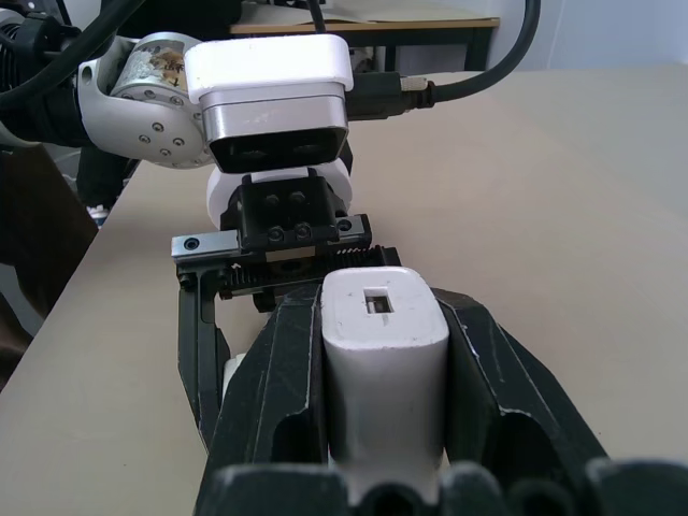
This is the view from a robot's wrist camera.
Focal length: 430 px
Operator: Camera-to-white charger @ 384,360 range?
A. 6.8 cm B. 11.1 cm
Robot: A
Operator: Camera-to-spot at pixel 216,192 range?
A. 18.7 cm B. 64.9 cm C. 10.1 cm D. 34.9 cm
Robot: A
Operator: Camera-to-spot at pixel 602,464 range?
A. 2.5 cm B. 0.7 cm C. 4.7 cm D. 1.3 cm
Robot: C
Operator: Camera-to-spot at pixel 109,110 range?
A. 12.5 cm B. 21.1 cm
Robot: B
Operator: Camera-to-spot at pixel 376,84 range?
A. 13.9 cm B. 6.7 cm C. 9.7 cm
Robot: A
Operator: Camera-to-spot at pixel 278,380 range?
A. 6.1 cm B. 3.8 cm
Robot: A
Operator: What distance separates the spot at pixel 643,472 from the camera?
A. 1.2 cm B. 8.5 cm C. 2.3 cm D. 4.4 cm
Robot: D
